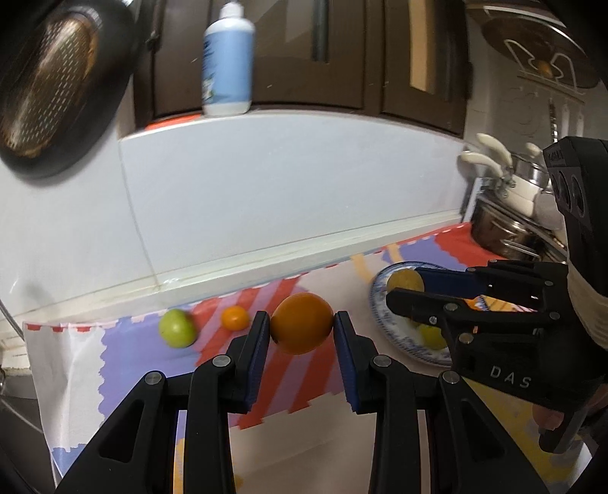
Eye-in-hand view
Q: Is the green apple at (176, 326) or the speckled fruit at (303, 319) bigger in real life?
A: the green apple
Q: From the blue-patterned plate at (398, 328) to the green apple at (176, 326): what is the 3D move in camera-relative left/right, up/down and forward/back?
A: left by 269 mm, up by 13 mm, back by 44 mm
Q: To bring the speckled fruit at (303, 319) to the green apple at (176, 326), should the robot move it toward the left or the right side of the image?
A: left
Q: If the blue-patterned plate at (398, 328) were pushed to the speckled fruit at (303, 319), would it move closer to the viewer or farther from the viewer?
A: closer
